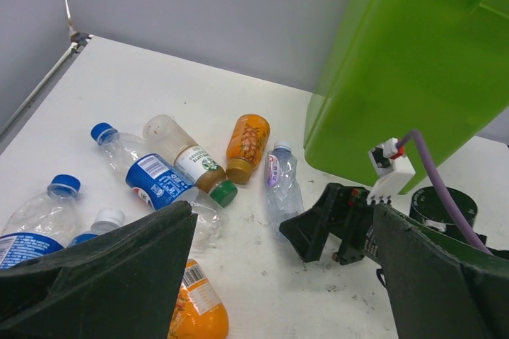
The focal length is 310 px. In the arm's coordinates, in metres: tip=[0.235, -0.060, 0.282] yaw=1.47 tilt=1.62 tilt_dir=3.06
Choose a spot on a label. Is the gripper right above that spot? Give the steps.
Label: pixel (158, 183)
Spot straight below the gripper: (215, 328)
Error right in the picture ≈ -0.104 m
Error up in the picture ≈ 0.162 m
Picture right, in the arm's axes = (cos(yaw), sin(yaw)) = (cos(1.47), sin(1.47)) = (0.101, 0.995)
Picture up, in the arm's axes = (-sin(yaw), cos(yaw)) = (-0.995, 0.101)
Move = error right × picture right + error up × picture up = -0.104 × (0.101, 0.995) + 0.162 × (-0.995, 0.101) = (-0.172, -0.087) m
Goal = tip + move = (0.235, -0.060) + (-0.172, -0.087) = (0.063, -0.147) m
Length of the move = √((-0.172)² + (-0.087)²) = 0.193 m
Lined up (within 0.02 m)? 0.193 ≥ 0.02, so no
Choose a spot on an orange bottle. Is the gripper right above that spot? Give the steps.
Orange bottle: pixel (251, 130)
Spot straight below the gripper: (215, 328)
Error right in the picture ≈ 0.002 m
Error up in the picture ≈ 0.296 m
Picture right, in the arm's axes = (cos(yaw), sin(yaw)) = (cos(1.47), sin(1.47)) = (0.101, 0.995)
Picture up, in the arm's axes = (-sin(yaw), cos(yaw)) = (-0.995, 0.101)
Move = error right × picture right + error up × picture up = 0.002 × (0.101, 0.995) + 0.296 × (-0.995, 0.101) = (-0.294, 0.032) m
Goal = tip + move = (0.235, -0.060) + (-0.294, 0.032) = (-0.059, -0.028) m
Length of the move = √((-0.294)² + 0.032²) = 0.296 m
Lined up (within 0.02 m)? 0.296 ≥ 0.02, so no
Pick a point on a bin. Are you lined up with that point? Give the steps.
Bin: pixel (434, 61)
Spot straight below the gripper: (215, 328)
Error right in the picture ≈ 0.196 m
Error up in the picture ≈ 0.283 m
Picture right, in the arm's axes = (cos(yaw), sin(yaw)) = (cos(1.47), sin(1.47)) = (0.101, 0.995)
Picture up, in the arm's axes = (-sin(yaw), cos(yaw)) = (-0.995, 0.101)
Move = error right × picture right + error up × picture up = 0.196 × (0.101, 0.995) + 0.283 × (-0.995, 0.101) = (-0.262, 0.224) m
Goal = tip + move = (0.235, -0.060) + (-0.262, 0.224) = (-0.027, 0.164) m
Length of the move = √((-0.262)² + 0.224²) = 0.345 m
Lined up (within 0.02 m)? 0.345 ≥ 0.02, so no
